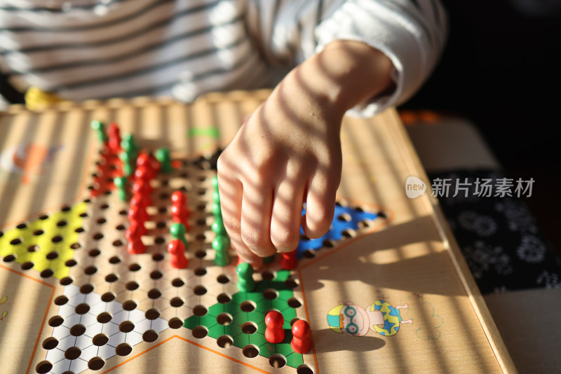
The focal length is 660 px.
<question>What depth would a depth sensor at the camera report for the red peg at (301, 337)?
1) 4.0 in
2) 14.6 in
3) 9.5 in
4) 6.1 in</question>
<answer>2</answer>
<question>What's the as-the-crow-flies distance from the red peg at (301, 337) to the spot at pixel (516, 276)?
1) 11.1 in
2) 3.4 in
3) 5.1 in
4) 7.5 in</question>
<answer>4</answer>
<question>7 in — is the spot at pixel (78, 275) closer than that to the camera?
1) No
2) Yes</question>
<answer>1</answer>
